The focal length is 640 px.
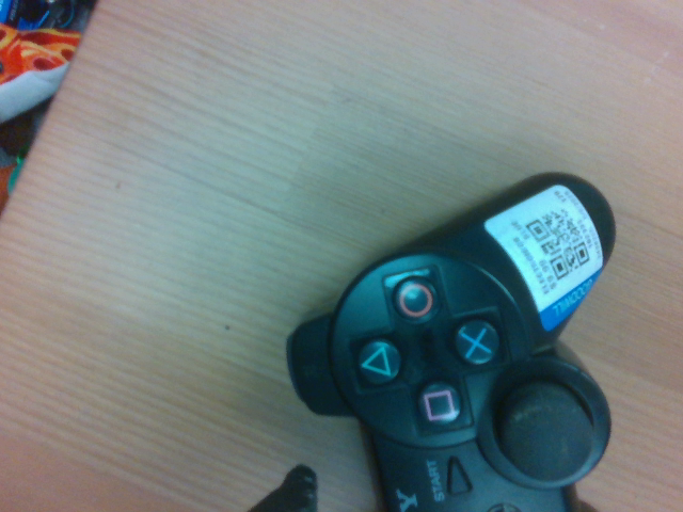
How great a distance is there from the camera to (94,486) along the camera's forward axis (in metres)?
0.193

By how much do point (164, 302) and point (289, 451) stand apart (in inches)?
2.31

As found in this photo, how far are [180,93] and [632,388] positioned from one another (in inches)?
6.41

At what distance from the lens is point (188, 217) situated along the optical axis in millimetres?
191

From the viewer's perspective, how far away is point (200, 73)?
0.190 meters

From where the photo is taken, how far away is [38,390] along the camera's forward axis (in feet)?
0.628

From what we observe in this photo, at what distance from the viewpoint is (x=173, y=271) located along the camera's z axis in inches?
7.55

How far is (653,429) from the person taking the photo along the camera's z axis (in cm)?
20.1

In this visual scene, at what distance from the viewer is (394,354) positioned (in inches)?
6.15

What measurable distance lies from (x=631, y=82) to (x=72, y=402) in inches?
7.58

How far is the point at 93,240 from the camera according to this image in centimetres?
19.0

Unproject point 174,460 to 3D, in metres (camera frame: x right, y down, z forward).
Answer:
(-0.050, 0.061, 0.194)

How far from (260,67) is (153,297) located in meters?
0.075

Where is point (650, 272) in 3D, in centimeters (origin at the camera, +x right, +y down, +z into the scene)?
(9.5, 0.5, 20.0)
